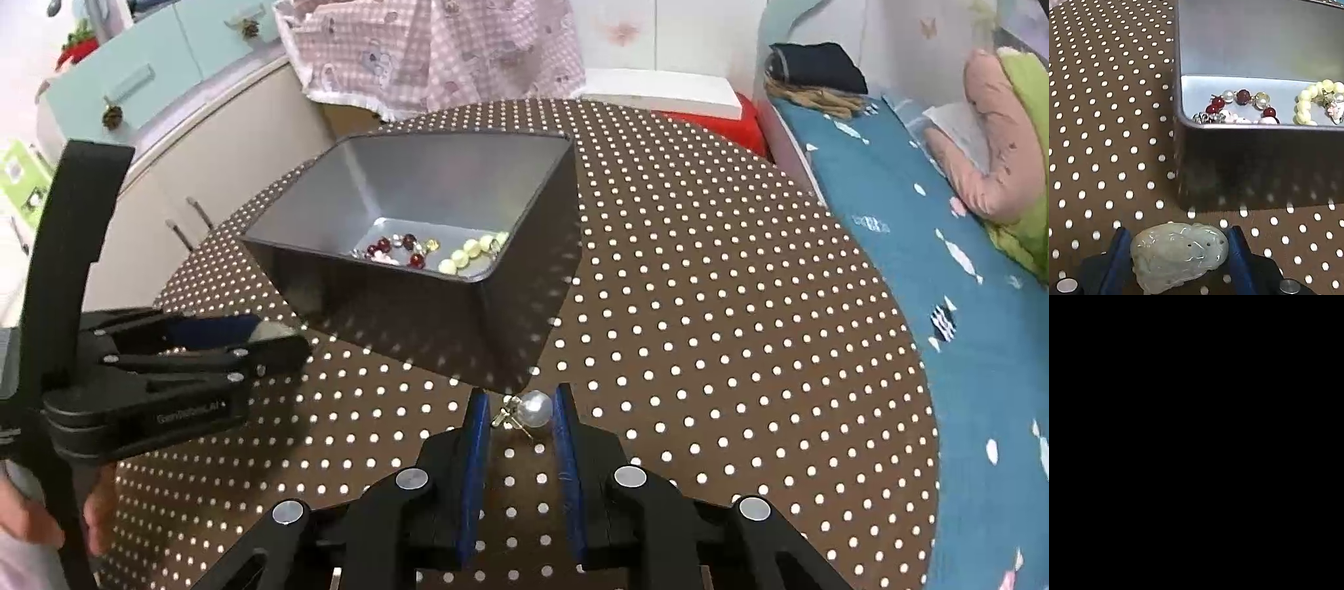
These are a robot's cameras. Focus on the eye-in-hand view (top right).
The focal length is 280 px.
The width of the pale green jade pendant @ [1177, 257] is 0.027 meters.
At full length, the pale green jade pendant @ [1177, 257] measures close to 0.042 meters.
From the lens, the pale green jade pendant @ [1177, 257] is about 0.112 meters away.
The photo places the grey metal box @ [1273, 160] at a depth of 0.094 meters.
